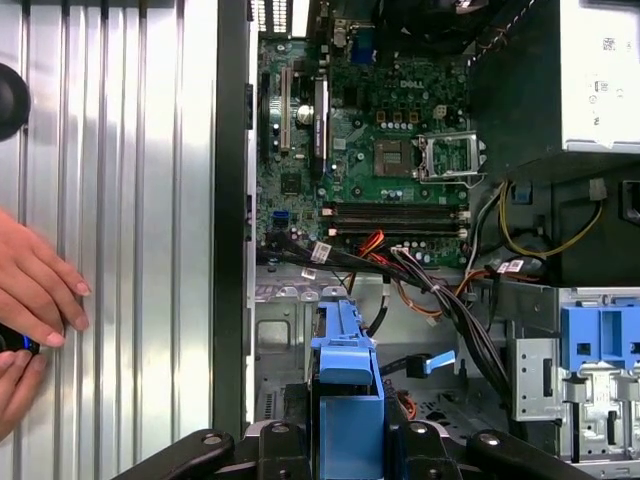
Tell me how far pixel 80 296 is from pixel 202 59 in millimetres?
286

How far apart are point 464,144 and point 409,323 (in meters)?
0.209

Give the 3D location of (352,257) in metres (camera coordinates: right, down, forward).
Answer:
(0.030, 0.012, 0.350)

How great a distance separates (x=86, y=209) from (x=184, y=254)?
11.4cm

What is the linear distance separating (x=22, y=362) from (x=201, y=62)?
351 millimetres

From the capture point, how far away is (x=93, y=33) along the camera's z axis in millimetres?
424

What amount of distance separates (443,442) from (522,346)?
0.214m

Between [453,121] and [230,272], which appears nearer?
[230,272]

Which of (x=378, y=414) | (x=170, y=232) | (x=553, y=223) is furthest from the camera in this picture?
(x=553, y=223)

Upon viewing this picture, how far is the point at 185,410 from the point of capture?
1.377ft

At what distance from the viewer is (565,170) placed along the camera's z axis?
1.228 ft

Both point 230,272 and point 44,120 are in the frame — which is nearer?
point 230,272

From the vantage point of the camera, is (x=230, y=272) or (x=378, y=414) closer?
(x=378, y=414)

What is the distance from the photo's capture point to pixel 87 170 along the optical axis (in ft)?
1.375

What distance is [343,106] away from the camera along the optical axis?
1.405 ft

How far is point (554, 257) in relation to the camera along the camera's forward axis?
443 millimetres

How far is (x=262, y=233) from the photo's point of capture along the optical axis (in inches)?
16.21

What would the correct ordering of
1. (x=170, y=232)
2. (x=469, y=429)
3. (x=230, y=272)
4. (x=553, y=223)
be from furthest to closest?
(x=553, y=223) > (x=170, y=232) > (x=469, y=429) > (x=230, y=272)

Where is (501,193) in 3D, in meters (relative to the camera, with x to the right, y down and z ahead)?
(0.198, -0.055, 0.427)

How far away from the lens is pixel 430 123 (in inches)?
17.16

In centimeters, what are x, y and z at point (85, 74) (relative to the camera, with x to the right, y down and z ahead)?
(-25.0, -18.2, 42.2)

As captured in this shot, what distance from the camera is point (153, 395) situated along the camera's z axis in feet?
1.371

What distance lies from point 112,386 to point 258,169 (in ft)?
0.905
